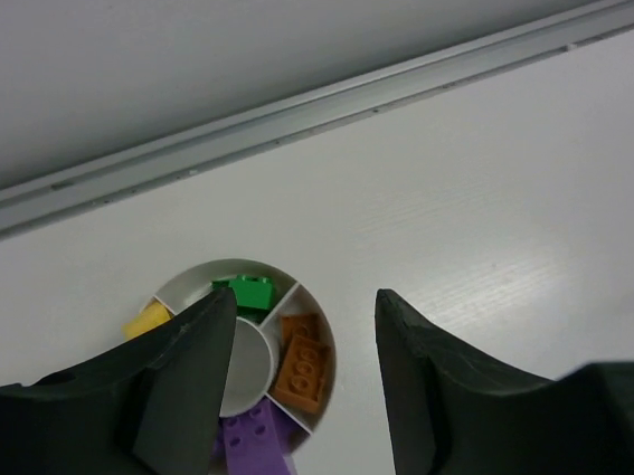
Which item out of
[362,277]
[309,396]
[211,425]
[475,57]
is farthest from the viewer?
[475,57]

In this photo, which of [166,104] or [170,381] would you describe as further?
[166,104]

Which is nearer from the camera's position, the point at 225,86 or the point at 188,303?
the point at 188,303

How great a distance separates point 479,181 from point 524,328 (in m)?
0.146

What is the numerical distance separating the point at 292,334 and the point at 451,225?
0.618ft

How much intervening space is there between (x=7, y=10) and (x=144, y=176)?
18.0cm

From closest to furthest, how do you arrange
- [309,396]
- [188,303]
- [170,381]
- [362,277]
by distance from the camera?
[170,381]
[309,396]
[188,303]
[362,277]

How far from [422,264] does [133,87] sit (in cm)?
30.6

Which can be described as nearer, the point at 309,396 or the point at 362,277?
the point at 309,396

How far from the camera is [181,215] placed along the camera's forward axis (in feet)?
1.366

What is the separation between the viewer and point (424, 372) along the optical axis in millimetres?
76

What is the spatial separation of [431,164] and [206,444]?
37.2 cm

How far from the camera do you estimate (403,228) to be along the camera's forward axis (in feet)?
1.366

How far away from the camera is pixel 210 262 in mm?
313

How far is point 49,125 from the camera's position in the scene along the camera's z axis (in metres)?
0.396

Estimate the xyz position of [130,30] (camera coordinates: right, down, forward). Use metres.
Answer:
(-0.141, -0.156, 0.332)

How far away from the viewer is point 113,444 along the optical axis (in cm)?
6.5

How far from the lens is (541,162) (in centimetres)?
43.5

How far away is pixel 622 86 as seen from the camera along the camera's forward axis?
0.457m

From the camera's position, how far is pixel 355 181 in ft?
1.401

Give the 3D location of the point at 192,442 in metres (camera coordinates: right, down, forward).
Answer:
(-0.029, 0.049, 0.102)

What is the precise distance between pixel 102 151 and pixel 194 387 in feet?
1.390

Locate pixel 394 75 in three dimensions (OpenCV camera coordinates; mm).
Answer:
(83, -174, 473)
